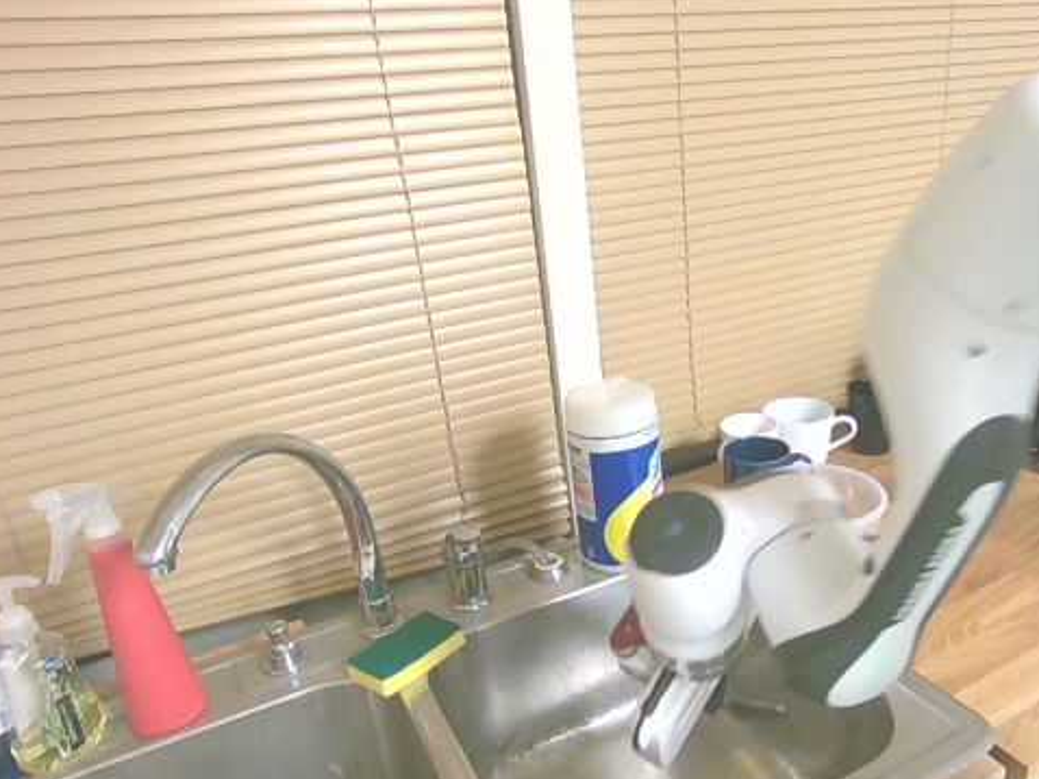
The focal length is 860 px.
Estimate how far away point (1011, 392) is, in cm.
48.7
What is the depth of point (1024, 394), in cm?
49.5
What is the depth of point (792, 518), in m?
0.627
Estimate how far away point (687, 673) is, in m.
0.701
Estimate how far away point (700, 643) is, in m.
0.662
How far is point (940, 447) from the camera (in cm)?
49.3
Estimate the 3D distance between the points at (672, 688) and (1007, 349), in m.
0.394
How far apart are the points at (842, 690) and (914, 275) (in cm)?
28.4
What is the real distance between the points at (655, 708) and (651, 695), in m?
0.024
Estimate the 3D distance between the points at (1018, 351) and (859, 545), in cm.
20.4
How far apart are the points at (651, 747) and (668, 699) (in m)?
0.044
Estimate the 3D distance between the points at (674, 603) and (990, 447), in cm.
24.0
